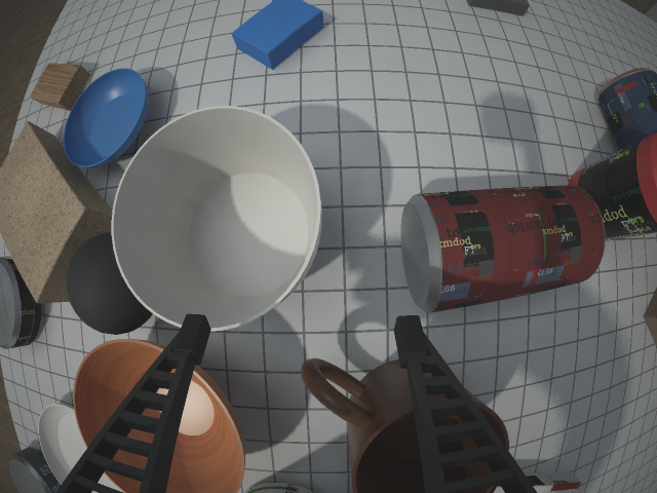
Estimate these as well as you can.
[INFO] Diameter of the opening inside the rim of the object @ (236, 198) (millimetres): 102mm
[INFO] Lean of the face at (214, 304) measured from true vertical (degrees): 11 deg
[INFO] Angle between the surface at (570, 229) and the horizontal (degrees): 3 deg
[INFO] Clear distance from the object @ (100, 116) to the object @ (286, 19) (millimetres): 78mm
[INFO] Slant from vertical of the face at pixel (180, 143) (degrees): 2 deg
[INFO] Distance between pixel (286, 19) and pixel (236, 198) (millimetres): 148mm
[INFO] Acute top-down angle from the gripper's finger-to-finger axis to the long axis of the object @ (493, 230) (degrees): 6 deg
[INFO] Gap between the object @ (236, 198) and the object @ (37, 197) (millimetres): 58mm
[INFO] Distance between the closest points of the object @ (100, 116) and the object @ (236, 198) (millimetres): 64mm
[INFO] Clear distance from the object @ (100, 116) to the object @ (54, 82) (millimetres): 40mm
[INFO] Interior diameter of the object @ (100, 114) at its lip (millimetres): 88mm
